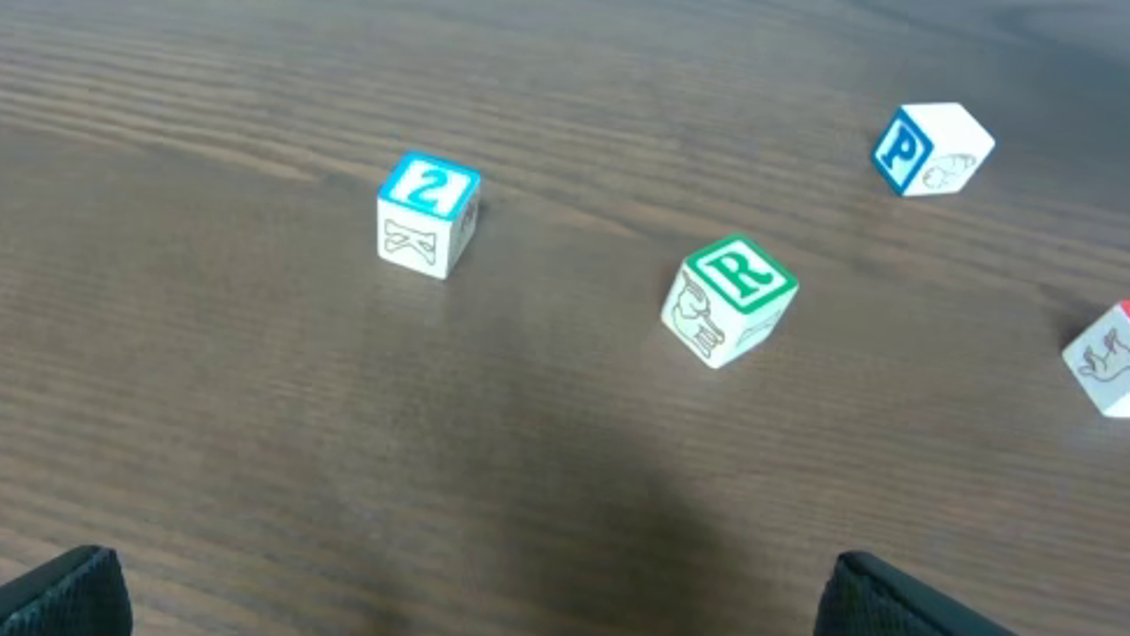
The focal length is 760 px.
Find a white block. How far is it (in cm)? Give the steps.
Position in the image: (935, 145)
Opposite edges: (895, 116), (963, 183)
Apparent size = √((963 - 895)² + (183 - 116)²) = 95 px
True size ≈ 4.3 cm
Depth = focal length · true size / apparent size = 760 · 4.3 / 95 = 34.4 cm
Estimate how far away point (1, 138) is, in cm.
31.4
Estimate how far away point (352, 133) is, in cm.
33.3
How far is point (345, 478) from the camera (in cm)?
23.0
